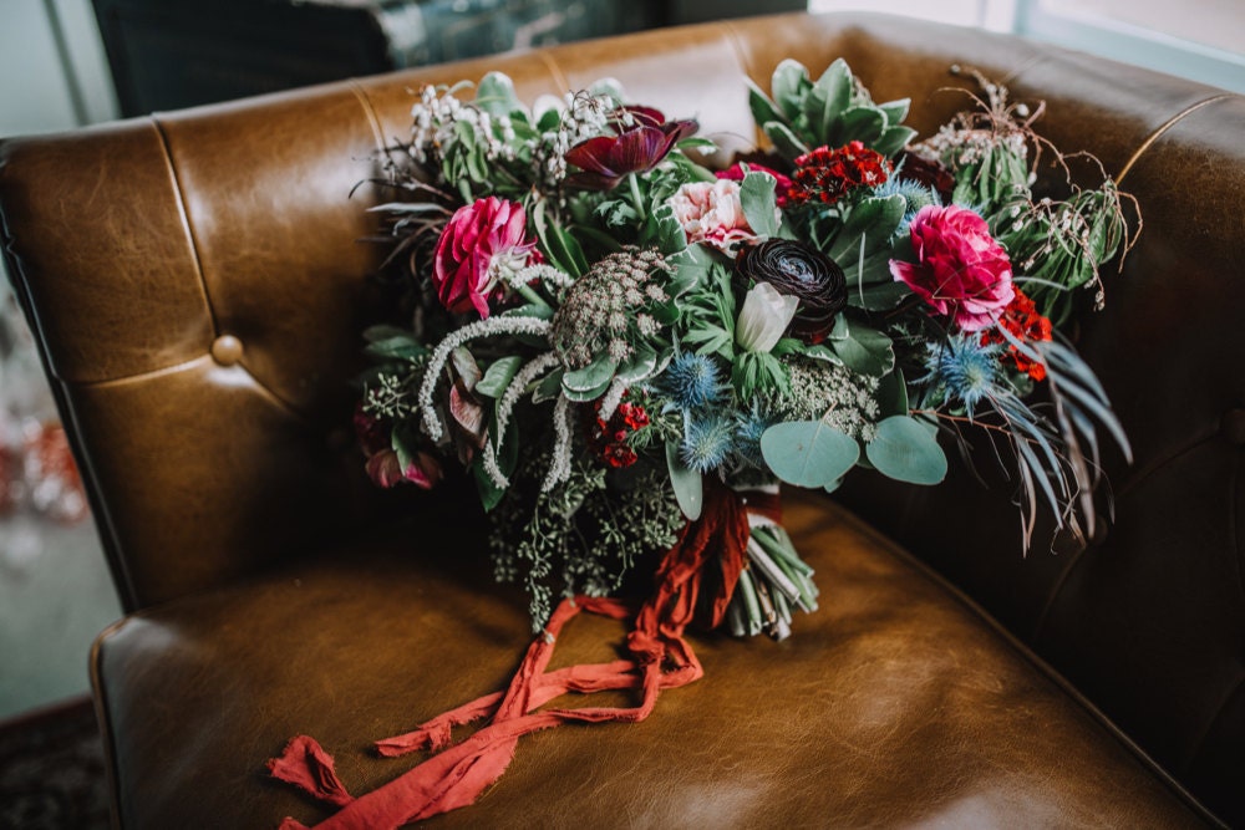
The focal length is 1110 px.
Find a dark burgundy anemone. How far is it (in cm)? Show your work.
Pixel: (626, 147)
Edge pixels: (568, 178), (690, 120)
Span in the image = sqrt((690 - 568)^2 + (178 - 120)^2) = 135 px
Physical span ≈ 7.3 cm
Distance from the camera = focal length * physical span / span in the image = 1110 * 7.3 / 135 = 60.0 cm
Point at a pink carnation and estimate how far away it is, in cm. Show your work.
Pixel: (958, 266)
Edge pixels: (920, 210), (994, 321)
Span in the image = sqrt((994 - 920)^2 + (321 - 210)^2) = 133 px
Physical span ≈ 6.8 cm
Distance from the camera = focal length * physical span / span in the image = 1110 * 6.8 / 133 = 56.8 cm
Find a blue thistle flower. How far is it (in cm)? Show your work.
Pixel: (964, 368)
Edge pixels: (929, 354), (996, 383)
Span in the image = sqrt((996 - 929)^2 + (383 - 354)^2) = 73 px
Physical span ≈ 3.9 cm
Distance from the camera = focal length * physical span / span in the image = 1110 * 3.9 / 73 = 59.3 cm
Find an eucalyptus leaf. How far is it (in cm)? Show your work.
Pixel: (808, 452)
Edge pixels: (761, 447), (858, 458)
Span in the image = sqrt((858 - 761)^2 + (458 - 447)^2) = 98 px
Physical span ≈ 5.0 cm
Distance from the camera = focal length * physical span / span in the image = 1110 * 5.0 / 98 = 56.6 cm
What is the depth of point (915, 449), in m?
0.587
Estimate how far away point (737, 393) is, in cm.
58.6
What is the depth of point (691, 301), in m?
0.597
